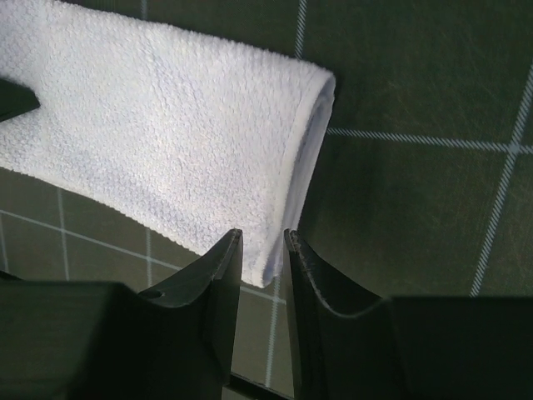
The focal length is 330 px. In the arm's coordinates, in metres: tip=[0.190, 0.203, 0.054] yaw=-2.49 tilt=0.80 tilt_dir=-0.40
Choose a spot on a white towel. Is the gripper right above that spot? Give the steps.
White towel: pixel (189, 131)
Going straight down, the gripper lands at: (280, 227)
Gap right in the picture ~ -0.063 m
Gap up in the picture ~ 0.048 m
Picture right, in the arm's axes = (cos(yaw), sin(yaw)) = (cos(-2.49), sin(-2.49)) = (-0.795, -0.606)
Picture up, in the arm's axes = (-sin(yaw), cos(yaw)) = (0.606, -0.795)
Move = gap right * picture right + gap up * picture up = -0.063 * (-0.795, -0.606) + 0.048 * (0.606, -0.795) = (0.079, 0.000) m
Goal = tip + move = (0.190, 0.203) + (0.079, 0.000) = (0.269, 0.203) m
Distance to move = sqrt(0.079**2 + 0.000**2) = 0.079 m
Lined up (within 0.02 m)? 0.079 >= 0.02, so no
